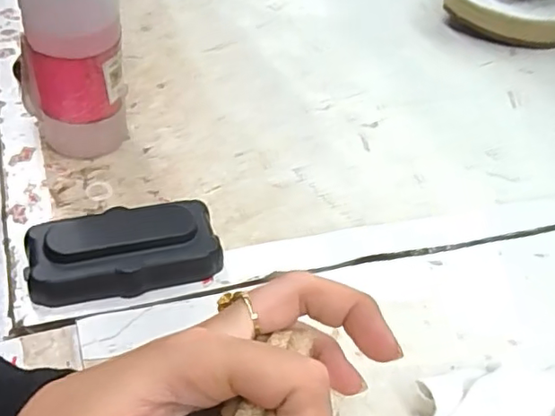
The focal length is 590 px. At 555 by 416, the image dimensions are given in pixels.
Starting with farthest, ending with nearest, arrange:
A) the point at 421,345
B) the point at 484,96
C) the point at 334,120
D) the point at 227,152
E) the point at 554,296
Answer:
the point at 484,96 → the point at 334,120 → the point at 227,152 → the point at 554,296 → the point at 421,345

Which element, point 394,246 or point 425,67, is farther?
point 425,67

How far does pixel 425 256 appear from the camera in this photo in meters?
0.37

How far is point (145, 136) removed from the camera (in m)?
0.41

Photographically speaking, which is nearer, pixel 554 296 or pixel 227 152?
pixel 554 296

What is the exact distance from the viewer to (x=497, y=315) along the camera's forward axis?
34.3 centimetres

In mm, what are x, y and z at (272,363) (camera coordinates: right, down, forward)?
(-2, 47, 177)

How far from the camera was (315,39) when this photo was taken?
537mm

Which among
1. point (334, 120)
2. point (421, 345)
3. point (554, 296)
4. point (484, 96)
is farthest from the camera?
point (484, 96)

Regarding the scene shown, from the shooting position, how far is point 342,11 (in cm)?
59.5

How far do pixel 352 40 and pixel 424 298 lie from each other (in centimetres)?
28.7

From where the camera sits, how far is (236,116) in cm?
43.9

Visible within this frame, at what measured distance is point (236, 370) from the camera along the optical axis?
177 mm

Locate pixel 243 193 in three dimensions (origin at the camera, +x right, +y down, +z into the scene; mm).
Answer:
(-24, -9, 386)

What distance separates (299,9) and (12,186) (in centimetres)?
33.5

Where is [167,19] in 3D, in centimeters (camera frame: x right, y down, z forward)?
(-10.1, -17.0, 53.2)

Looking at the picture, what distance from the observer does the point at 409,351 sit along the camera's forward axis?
0.32 metres

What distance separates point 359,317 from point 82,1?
0.738 ft

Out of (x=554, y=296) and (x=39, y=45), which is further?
(x=554, y=296)

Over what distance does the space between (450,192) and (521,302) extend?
0.09m

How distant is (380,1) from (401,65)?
4.75 inches

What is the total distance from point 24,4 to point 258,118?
182mm

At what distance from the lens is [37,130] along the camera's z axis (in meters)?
0.40
